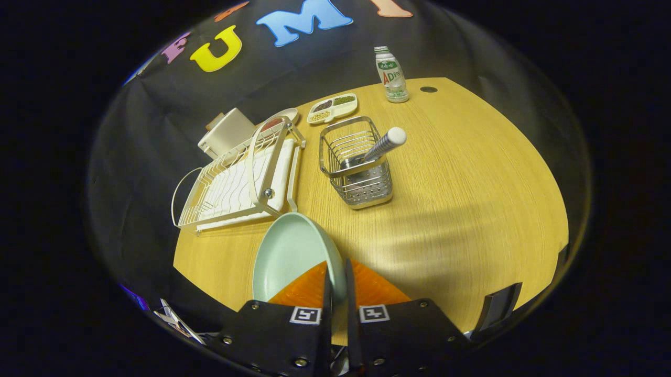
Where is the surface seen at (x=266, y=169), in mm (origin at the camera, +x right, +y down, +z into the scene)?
(-113, -45, 241)

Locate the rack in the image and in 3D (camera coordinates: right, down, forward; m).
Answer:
(236, 180), at (-0.296, -0.047, 0.420)

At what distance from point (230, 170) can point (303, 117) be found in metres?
0.319

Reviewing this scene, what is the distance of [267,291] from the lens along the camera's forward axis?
0.189 m

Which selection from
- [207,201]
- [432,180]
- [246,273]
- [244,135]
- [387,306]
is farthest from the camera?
[244,135]

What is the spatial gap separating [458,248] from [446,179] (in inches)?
4.46

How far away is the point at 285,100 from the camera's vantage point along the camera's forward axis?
0.657m

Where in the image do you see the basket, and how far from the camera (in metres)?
(359,165), 0.177 metres

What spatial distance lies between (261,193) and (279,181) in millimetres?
107

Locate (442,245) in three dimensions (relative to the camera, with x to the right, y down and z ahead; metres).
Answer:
(0.117, 0.067, 0.166)

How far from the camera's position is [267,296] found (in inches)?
7.18

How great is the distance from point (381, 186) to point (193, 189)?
0.558m

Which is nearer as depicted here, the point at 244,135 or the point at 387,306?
the point at 387,306

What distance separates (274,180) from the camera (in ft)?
1.090

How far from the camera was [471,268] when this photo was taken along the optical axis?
0.133 meters

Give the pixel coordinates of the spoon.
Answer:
(385, 144)

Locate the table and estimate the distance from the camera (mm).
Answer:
(462,199), 187 mm

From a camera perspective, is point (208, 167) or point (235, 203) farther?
point (208, 167)

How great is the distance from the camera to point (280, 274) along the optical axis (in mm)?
196

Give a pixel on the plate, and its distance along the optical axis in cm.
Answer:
[289, 256], 19.9 cm

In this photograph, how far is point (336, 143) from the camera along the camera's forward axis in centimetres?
35.3

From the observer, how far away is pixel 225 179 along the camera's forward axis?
0.459 meters
